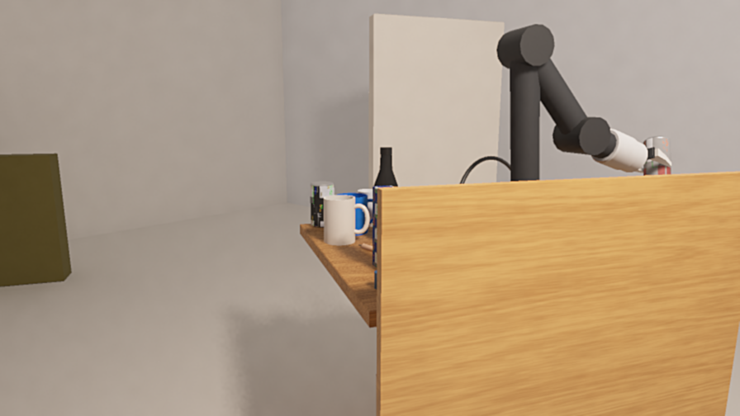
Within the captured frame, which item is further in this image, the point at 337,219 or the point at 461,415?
the point at 337,219

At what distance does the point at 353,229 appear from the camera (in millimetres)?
1193

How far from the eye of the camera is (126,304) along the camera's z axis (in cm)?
247.8

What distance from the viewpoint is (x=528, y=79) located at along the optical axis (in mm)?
917

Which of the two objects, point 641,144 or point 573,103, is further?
point 641,144

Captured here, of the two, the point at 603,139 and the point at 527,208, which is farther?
the point at 603,139

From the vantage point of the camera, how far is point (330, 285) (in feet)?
9.05

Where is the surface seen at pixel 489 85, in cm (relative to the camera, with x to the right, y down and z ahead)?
(68.3, -70.2, 280.4)

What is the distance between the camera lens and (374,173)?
2689 millimetres

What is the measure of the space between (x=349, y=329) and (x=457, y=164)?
1.18 meters

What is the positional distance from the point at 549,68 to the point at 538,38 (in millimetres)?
61

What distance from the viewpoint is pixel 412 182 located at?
2.77 metres

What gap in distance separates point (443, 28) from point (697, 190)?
2.06m

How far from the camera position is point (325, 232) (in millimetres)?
1187

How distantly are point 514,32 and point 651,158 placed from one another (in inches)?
15.62

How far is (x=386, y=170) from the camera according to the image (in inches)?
46.35

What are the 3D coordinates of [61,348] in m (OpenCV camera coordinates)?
(-1.265, 0.578, 2.008)
